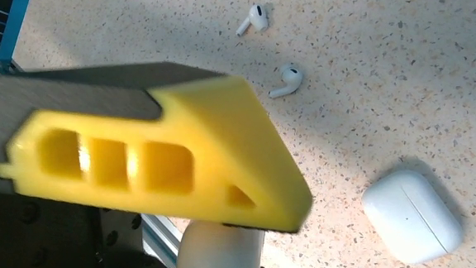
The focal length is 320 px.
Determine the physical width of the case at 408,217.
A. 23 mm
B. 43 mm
B. 43 mm
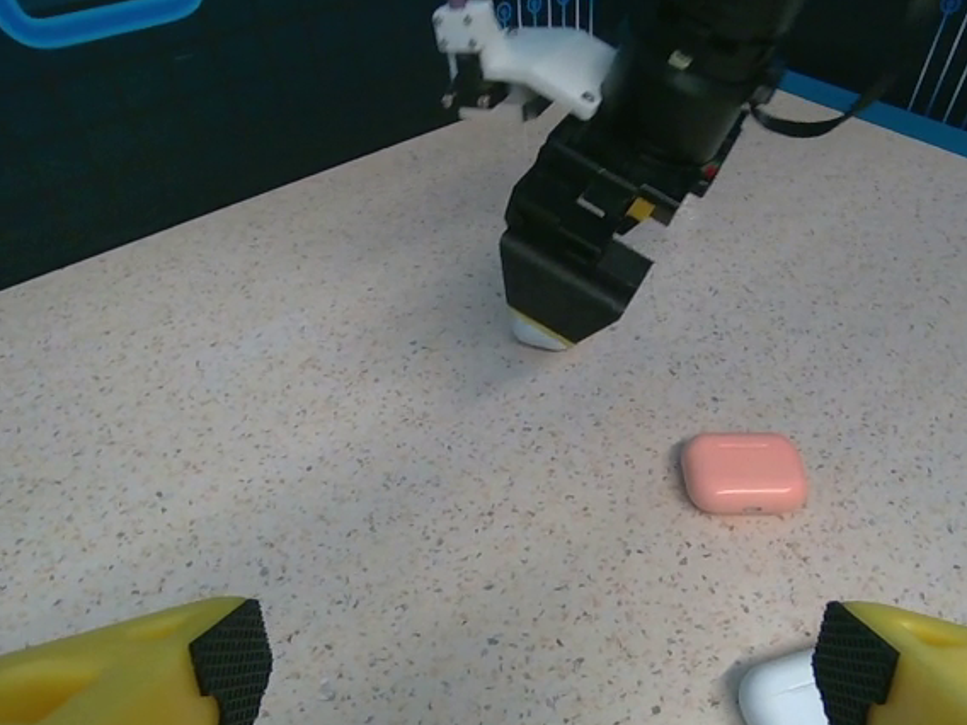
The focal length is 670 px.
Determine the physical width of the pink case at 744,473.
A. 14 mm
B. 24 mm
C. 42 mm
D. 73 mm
C. 42 mm
